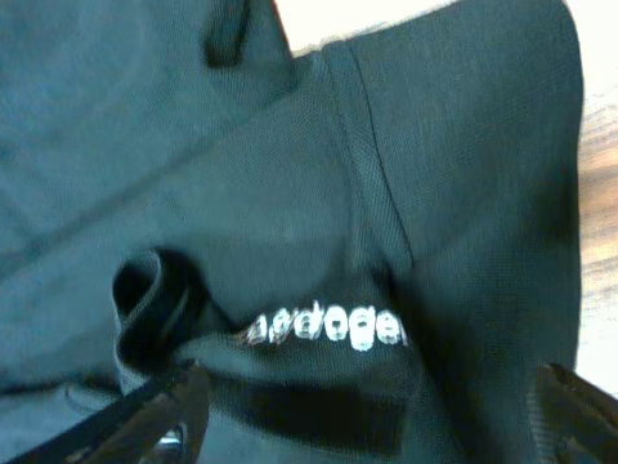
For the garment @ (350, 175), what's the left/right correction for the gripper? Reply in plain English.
Around 0.6 cm to the left.
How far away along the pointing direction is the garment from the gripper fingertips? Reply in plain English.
Approximately 6.7 cm.
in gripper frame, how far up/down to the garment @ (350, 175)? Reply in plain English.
Shift 2.8 cm up.
